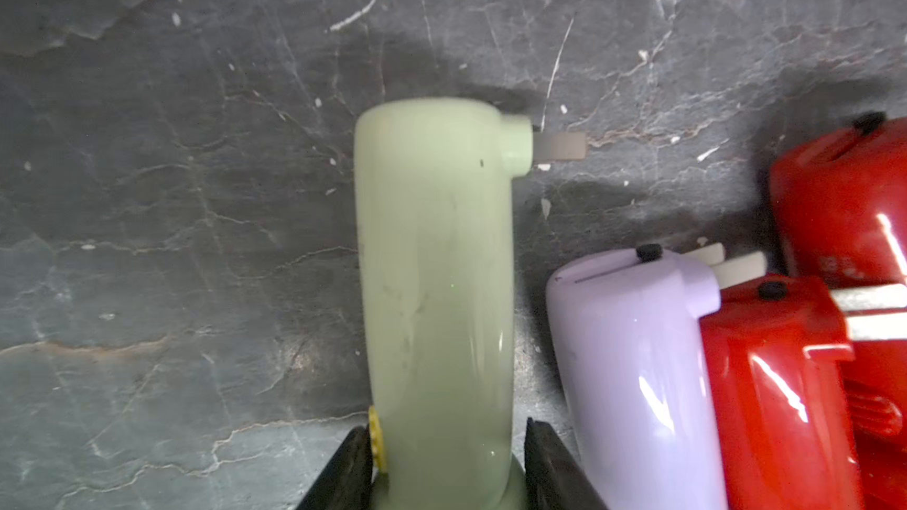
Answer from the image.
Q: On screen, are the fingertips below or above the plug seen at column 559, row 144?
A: below
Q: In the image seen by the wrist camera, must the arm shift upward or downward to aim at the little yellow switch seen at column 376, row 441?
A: up
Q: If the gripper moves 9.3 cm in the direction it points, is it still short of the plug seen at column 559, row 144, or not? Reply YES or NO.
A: NO
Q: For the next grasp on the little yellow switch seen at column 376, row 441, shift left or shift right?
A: left
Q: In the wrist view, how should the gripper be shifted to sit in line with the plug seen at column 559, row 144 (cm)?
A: 3 cm to the right; 7 cm up
